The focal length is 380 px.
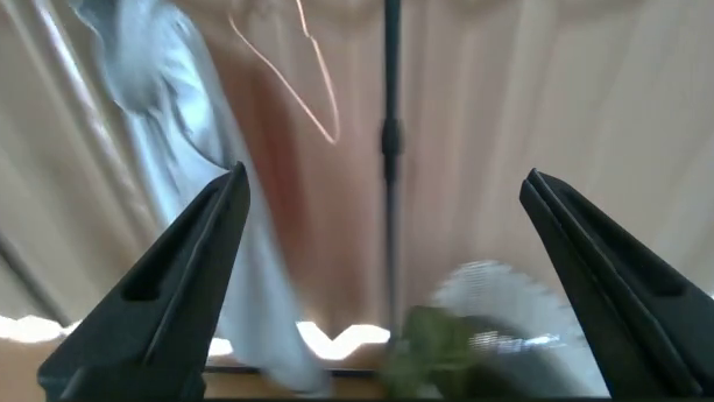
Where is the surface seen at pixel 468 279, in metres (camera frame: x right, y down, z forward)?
(0.243, 0.169, 0.815)

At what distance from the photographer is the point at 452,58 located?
1.942 feet

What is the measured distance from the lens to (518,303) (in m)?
0.770

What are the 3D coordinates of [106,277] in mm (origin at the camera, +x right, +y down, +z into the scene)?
(-634, 195, 951)

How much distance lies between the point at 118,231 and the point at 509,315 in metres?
0.864

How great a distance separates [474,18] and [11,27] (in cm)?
67.9

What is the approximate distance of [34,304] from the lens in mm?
1002

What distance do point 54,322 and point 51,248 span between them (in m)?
0.357

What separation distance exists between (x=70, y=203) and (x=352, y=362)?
30.74 inches

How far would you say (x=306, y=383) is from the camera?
753mm

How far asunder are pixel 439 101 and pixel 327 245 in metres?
0.410

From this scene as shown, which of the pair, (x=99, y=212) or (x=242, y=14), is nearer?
(x=242, y=14)

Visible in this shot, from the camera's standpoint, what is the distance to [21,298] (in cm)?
98.1

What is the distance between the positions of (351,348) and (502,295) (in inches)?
18.82

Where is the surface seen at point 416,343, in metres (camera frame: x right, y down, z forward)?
(0.091, 0.216, 0.572)

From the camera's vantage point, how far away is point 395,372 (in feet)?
1.977

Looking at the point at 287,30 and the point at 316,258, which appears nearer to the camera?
the point at 287,30

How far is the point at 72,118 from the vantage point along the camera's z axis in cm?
64.6

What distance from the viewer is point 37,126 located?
64.5cm

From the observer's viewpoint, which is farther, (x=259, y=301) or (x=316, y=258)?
(x=316, y=258)

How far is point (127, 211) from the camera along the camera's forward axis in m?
0.789
